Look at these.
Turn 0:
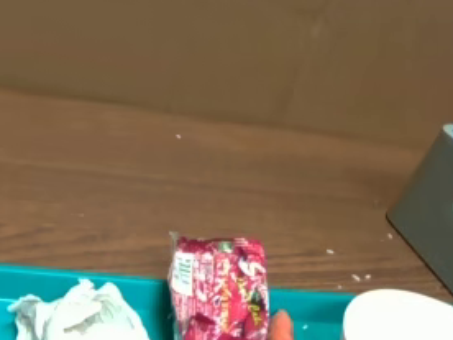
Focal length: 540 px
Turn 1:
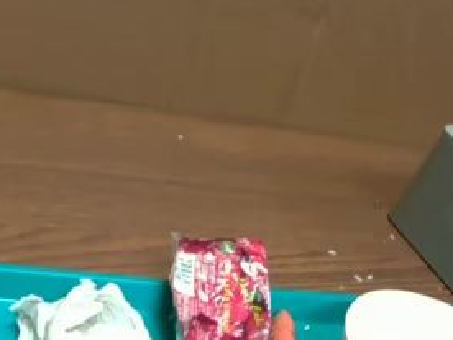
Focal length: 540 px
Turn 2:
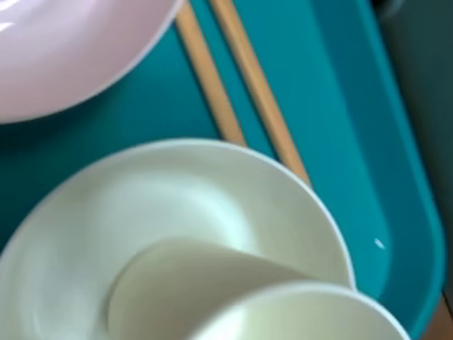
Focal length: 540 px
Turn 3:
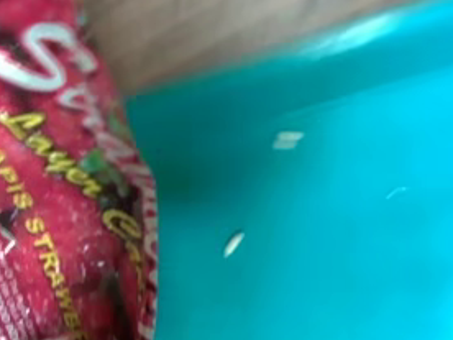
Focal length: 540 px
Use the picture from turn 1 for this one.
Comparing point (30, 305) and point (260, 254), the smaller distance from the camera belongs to point (30, 305).
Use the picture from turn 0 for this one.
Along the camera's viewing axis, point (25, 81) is 22.9 in out.
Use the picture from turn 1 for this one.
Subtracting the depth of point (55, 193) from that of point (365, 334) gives -4.4 in.
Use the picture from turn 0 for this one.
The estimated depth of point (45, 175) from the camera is 17.6 in.
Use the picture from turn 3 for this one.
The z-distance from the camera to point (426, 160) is 5.5 in.
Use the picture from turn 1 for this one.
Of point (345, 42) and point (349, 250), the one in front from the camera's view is point (349, 250).
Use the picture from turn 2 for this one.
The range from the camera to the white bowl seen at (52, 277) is 6.8 in.
